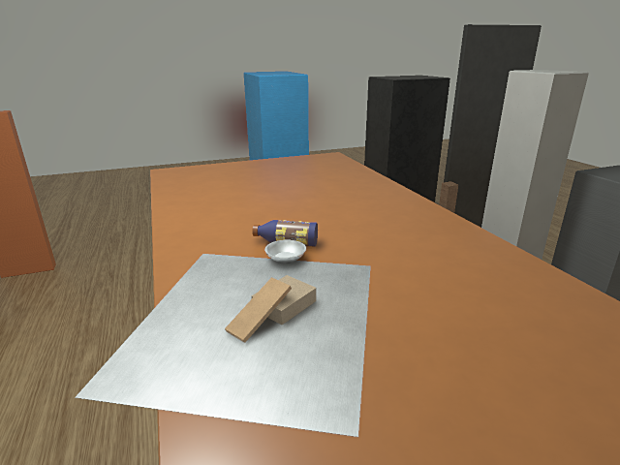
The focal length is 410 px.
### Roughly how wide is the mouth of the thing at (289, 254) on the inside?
88 millimeters

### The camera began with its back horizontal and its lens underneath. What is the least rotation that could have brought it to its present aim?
66 degrees

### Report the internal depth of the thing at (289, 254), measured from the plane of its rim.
22 millimeters

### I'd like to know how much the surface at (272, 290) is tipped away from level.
22 degrees

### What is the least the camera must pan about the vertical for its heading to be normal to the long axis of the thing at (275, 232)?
10 degrees

